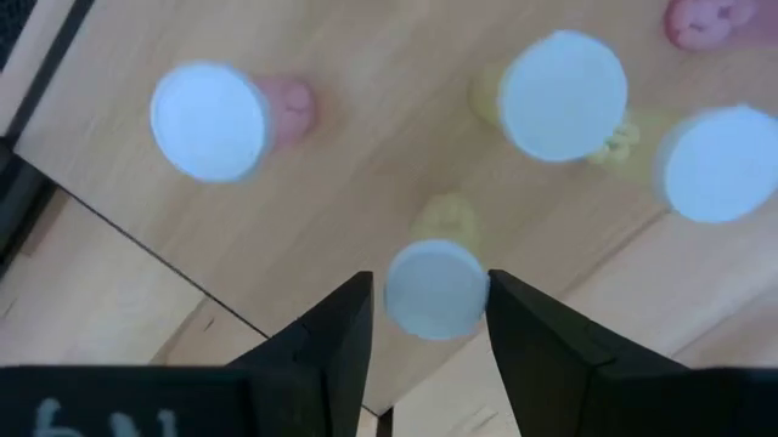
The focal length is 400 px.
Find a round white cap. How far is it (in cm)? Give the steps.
Location: (435, 290)
Opposite edges: (384, 289), (488, 289)
Apparent size = 488 − 384 = 104 px
Physical size ≈ 2.5 cm
Depth = focal length × physical size ÷ apparent size = 400 × 2.5 ÷ 104 = 9.6 cm
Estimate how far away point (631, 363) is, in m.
0.059
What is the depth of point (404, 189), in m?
0.151
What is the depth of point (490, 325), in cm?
10.0
